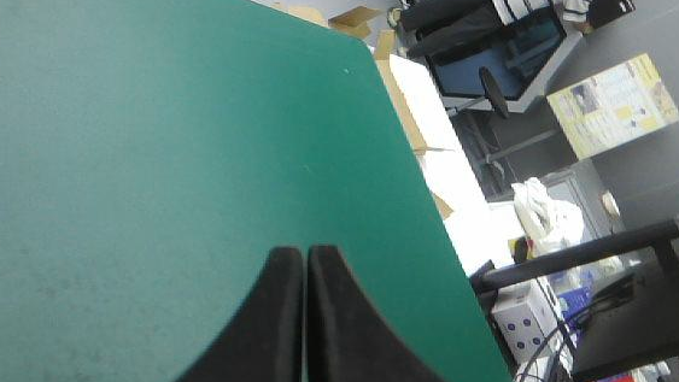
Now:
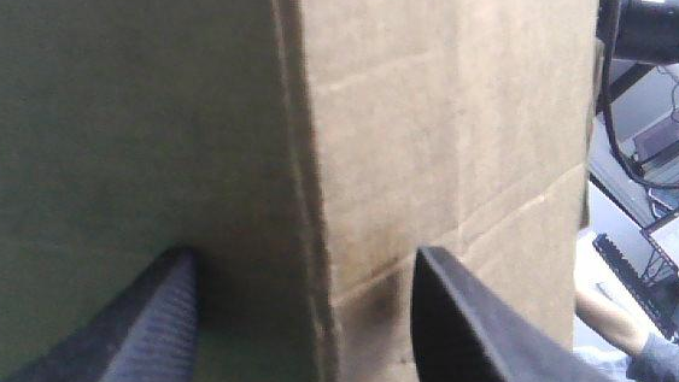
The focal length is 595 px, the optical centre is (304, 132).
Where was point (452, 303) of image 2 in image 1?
on the gripper
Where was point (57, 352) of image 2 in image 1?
on the gripper
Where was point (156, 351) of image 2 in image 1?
on the gripper
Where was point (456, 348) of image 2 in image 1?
on the gripper
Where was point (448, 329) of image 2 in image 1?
on the gripper
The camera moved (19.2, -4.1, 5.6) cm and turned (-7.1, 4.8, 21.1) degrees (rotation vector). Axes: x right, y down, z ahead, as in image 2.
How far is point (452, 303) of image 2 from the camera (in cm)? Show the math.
Same point in image 1: it moves with the camera, so can't triangulate
Depth ≈ 9.3 cm
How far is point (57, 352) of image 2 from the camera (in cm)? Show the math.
Same point in image 1: it moves with the camera, so can't triangulate
Depth ≈ 7.9 cm
